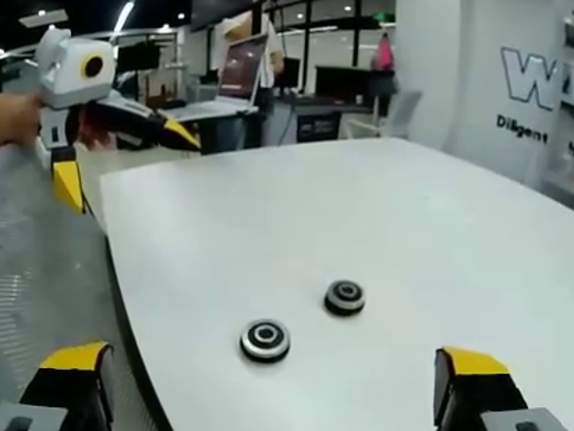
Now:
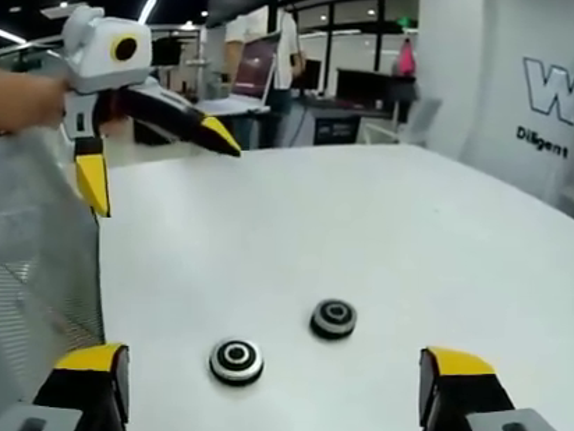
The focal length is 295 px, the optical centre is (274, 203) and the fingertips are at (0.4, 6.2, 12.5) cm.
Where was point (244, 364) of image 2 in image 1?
[273, 343]
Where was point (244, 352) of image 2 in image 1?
[272, 332]
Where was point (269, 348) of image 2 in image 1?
[292, 326]
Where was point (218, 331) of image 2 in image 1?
[244, 313]
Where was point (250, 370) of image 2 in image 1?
[278, 348]
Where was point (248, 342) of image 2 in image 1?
[275, 323]
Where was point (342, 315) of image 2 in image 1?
[352, 294]
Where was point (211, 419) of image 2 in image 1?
[248, 396]
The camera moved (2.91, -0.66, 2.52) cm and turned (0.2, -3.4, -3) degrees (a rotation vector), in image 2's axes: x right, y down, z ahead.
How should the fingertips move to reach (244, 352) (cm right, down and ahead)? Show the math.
Match in image 1: (272, 332)
Lens distortion: significant, but it mostly cancels in the depth
With the camera's turn undone = (272, 332) rotated by (-0.2, 3.4, 3) degrees = (283, 333)
Parallax in x = 283 - 244 = 39 px
Pixels from centre = 283 - 274 = 9 px
Depth = (focal length * move right - pixels from centre * move ahead) / parallax = (295 * 2.91 - 9 * 2.52) / 39 = (858.45 - 22.68) / 39 = 835.77 / 39 = 21.4 cm
Right of the camera: about -2.4 cm
Down from the camera: about 11.9 cm
From the fingertips = (right, down, depth) - fingertips = (-2.4, 11.9, 21.4) - (0.4, 6.2, 12.5) = (-2.8, 5.7, 8.9) cm
Between the fingers? no
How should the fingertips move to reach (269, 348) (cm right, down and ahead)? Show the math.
Match in image 1: (292, 326)
Lens distortion: significant, but it mostly cancels in the depth
With the camera's turn undone = (292, 326) rotated by (-0.2, 3.4, 3) degrees = (303, 329)
Parallax in x = 303 - 269 = 34 px
Pixels from centre = 303 - 274 = 29 px
Depth = (focal length * move right - pixels from centre * move ahead) / parallax = (295 * 2.91 - 29 * 2.52) / 34 = (858.45 - 73.08) / 34 = 785.37 / 34 = 23.1 cm
Right of the camera: about -0.5 cm
Down from the camera: about 12.3 cm
From the fingertips = (right, down, depth) - fingertips = (-0.5, 12.3, 23.1) - (0.4, 6.2, 12.5) = (-0.9, 6.1, 10.6) cm
Between the fingers? no
